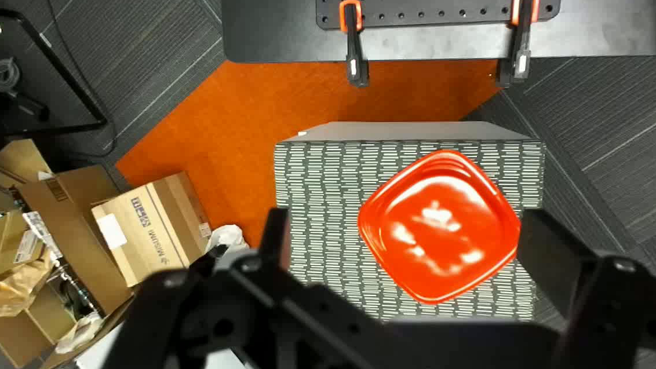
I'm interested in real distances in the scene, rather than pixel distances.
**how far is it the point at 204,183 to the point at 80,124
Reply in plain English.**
I get 0.6 meters.

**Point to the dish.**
440,227

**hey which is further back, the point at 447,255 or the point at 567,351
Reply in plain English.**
The farther one is the point at 447,255.

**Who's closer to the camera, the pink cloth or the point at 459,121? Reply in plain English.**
This photo doesn't show any pink cloth.

